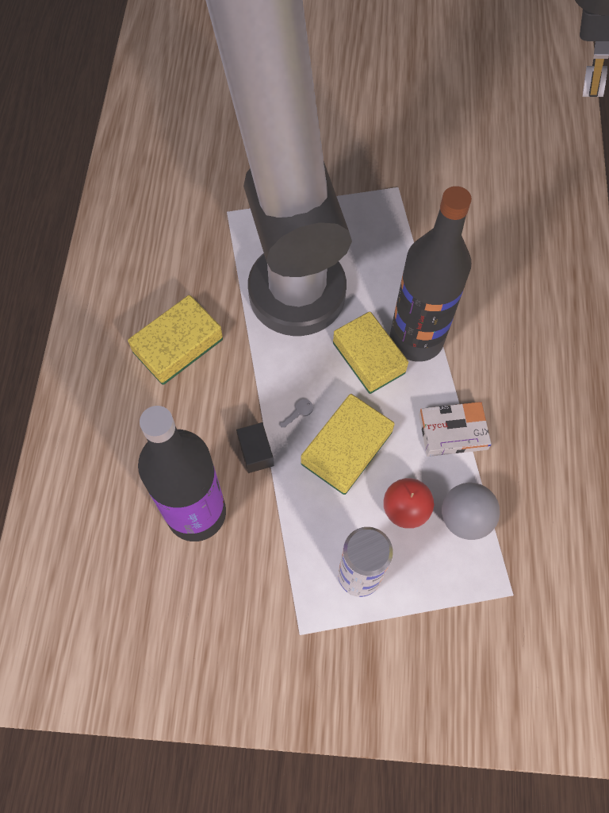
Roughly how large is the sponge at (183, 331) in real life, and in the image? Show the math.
Real size ≈ 10.9 cm
Edge pixels: (143, 363), (207, 314)
Size in the image = √((207 - 143)² + (363 - 314)²) = 81 px
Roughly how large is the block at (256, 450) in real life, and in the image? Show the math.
Real size ≈ 5.7 cm
Edge pixels: (249, 425), (261, 469)
Size in the image = √((261 - 249)² + (469 - 425)²) = 46 px
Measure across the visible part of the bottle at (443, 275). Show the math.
Real size ≈ 7.2 cm
Edge pixels: (405, 263), (465, 283)
Size in the image = √((465 - 405)² + (283 - 263)²) = 63 px
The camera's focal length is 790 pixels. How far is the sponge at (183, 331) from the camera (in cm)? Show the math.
Depth = focal length × real size / size in the image = 790 × 10.9 / 81 = 106.3 cm
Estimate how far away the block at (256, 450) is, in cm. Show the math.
Depth = focal length × real size / size in the image = 790 × 5.7 / 46 = 97.9 cm
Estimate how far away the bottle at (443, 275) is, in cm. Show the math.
Depth = focal length × real size / size in the image = 790 × 7.2 / 63 = 90.3 cm
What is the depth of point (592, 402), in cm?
105.5
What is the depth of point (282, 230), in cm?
88.4
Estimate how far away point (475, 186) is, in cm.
119.7
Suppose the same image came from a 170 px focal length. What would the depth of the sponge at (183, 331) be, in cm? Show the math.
Depth = focal length × real size / size in the image = 170 × 10.9 / 81 = 22.9 cm
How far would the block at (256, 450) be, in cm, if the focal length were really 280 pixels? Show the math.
Depth = focal length × real size / size in the image = 280 × 5.7 / 46 = 34.7 cm
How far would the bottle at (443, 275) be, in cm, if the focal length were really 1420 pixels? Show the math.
Depth = focal length × real size / size in the image = 1420 × 7.2 / 63 = 162.3 cm
